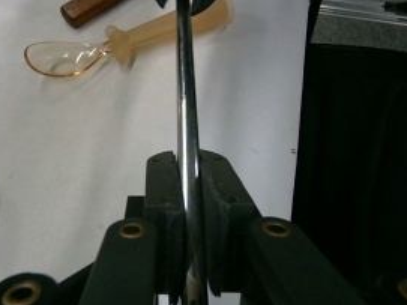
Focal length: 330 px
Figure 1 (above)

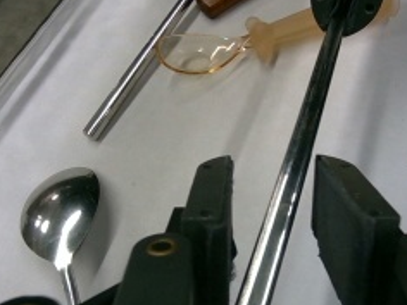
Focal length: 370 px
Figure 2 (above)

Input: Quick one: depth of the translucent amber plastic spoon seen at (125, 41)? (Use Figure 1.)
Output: 0.191 meters
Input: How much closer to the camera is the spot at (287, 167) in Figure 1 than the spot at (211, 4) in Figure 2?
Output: 0.037 meters
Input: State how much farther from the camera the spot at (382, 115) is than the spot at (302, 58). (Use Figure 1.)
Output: 0.045 meters
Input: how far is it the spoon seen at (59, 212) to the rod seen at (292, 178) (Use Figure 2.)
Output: 0.119 meters
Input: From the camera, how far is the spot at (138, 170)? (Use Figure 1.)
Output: 0.167 meters
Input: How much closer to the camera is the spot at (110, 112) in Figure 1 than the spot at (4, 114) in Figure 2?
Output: 0.035 meters
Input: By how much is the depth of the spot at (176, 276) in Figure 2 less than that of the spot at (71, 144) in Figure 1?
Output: 0.107 meters
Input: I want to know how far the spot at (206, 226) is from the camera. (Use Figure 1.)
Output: 0.086 meters
